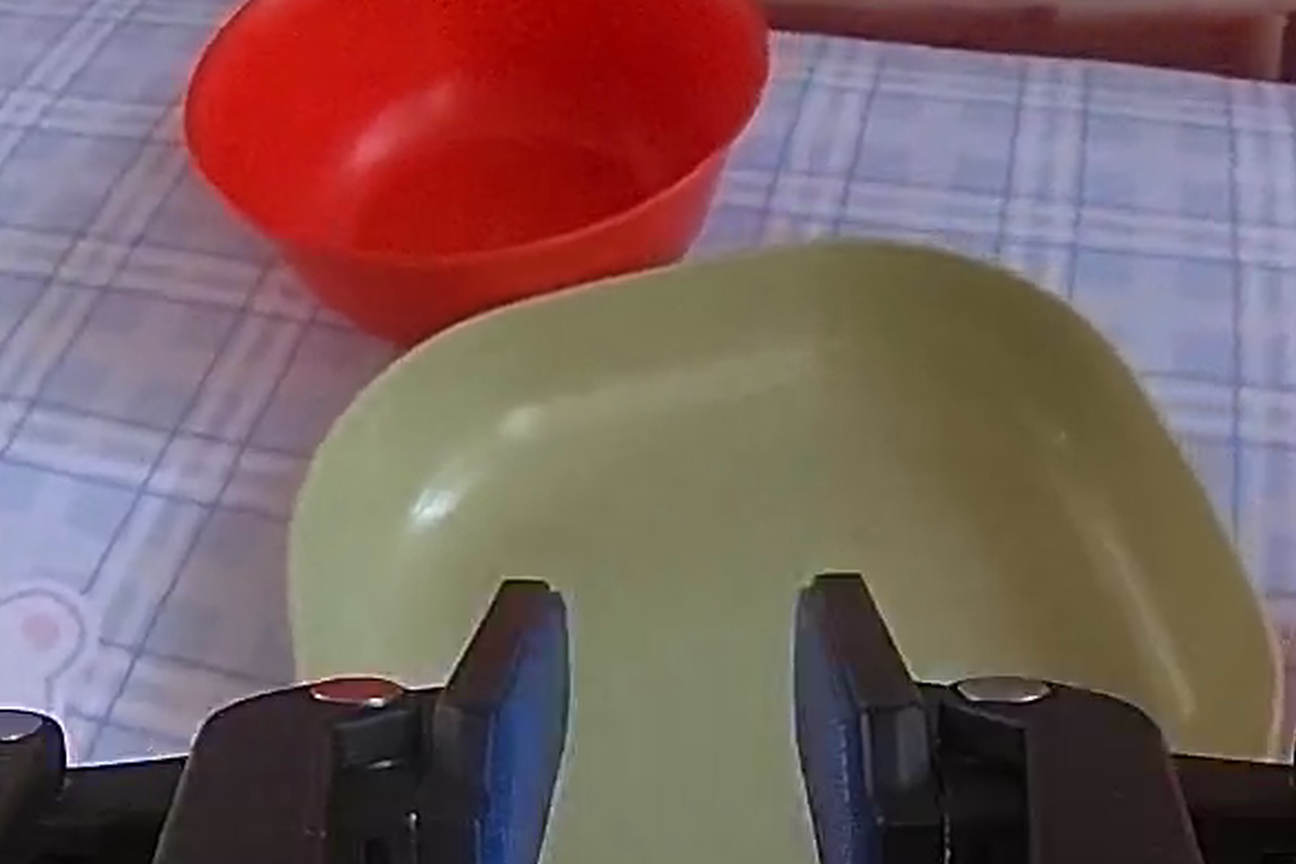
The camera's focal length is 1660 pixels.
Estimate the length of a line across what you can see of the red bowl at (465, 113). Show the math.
True size ≈ 11.6 cm
Opposite edges: (216, 190), (764, 24)
Apparent size = √((764 - 216)² + (190 - 24)²) = 573 px
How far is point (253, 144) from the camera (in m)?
0.335
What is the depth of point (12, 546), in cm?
30.5
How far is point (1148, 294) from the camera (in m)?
0.339
